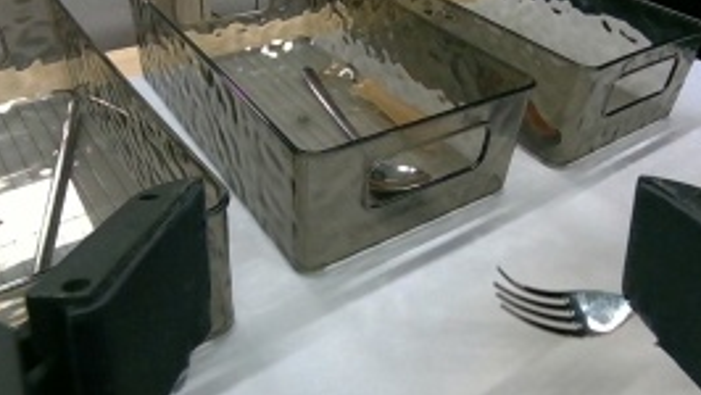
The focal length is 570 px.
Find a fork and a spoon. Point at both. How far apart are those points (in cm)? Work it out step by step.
Fork: at (578, 312), depth: about 27.8 cm
Spoon: at (396, 177), depth: about 32.7 cm
Offset across the image: about 10.8 cm
Depth offset = 32.7 - 27.8 = 4.9 cm
Total distance = sqrt(offset across the image^2 + depth offset^2) = sqrt(10.8^2 + 4.9^2) = 11.9 cm
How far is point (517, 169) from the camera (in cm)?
38.3
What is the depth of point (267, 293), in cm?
28.0
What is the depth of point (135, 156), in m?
0.315
